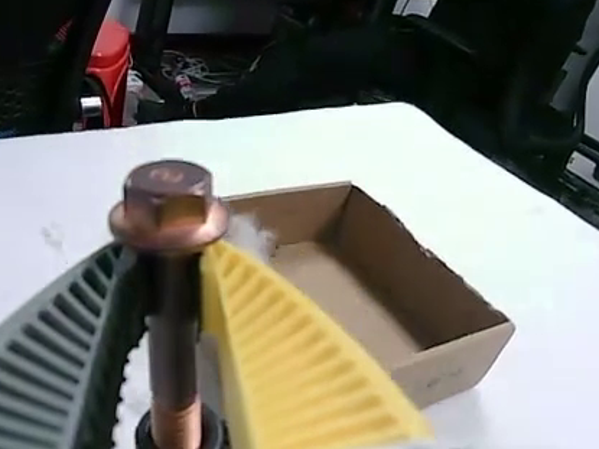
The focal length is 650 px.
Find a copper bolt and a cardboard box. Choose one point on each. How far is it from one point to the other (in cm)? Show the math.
Copper bolt: pixel (169, 214), depth ~ 11.2 cm
Cardboard box: pixel (345, 250), depth ~ 46.5 cm
Offset across the image ~ 12.1 cm
Depth offset = 46.5 - 11.2 = 35.3 cm
Total distance = sqrt(offset across the image**2 + depth offset**2) = sqrt(12.1**2 + 35.3**2) = 37.3 cm
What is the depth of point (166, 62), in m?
2.055
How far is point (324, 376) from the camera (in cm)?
9.2
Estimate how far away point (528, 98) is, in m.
1.476
